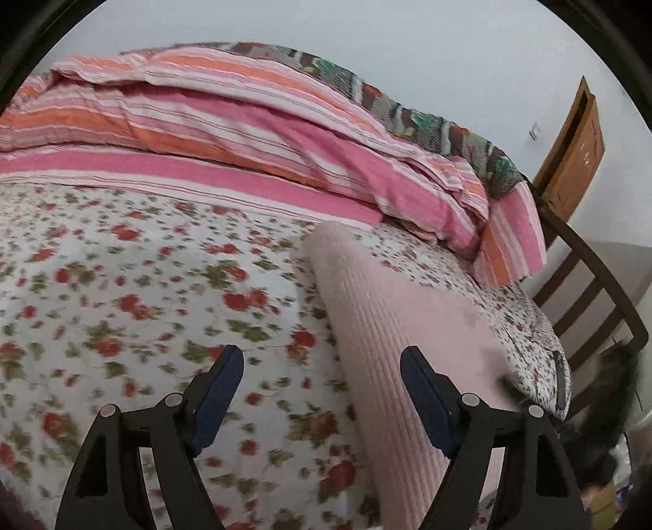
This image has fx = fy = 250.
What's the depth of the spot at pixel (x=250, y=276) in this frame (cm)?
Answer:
23.8 centimeters
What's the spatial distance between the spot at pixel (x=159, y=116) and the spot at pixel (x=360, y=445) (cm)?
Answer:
47.3 centimeters
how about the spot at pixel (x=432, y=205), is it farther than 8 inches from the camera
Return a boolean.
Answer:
true
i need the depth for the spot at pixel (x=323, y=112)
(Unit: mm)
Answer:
341 millimeters
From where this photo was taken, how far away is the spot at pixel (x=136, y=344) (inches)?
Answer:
5.2 inches
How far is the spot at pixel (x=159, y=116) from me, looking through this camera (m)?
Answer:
0.258 meters
